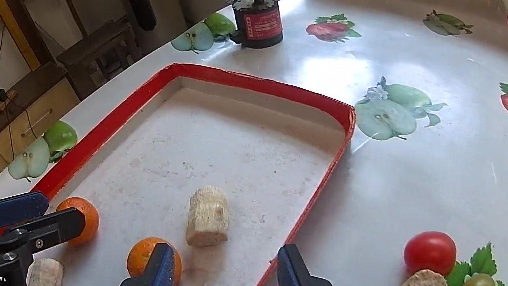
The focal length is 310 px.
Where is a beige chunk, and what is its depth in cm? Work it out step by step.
Position in the image: (208, 215)
Edge pixels: (205, 246), (211, 185)
Apparent size = √((211 − 205)² + (246 − 185)²) = 61 px
Actual size ≈ 4.0 cm
Distance from the camera = focal length × actual size ÷ apparent size = 310 × 4.0 ÷ 61 = 20.3 cm
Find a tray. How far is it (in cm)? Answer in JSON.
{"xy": [266, 141], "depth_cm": 25.4}
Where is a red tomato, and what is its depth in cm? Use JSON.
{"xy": [433, 251], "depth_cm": 14.2}
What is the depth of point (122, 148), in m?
0.291
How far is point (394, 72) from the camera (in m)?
0.282
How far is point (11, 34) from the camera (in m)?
1.444
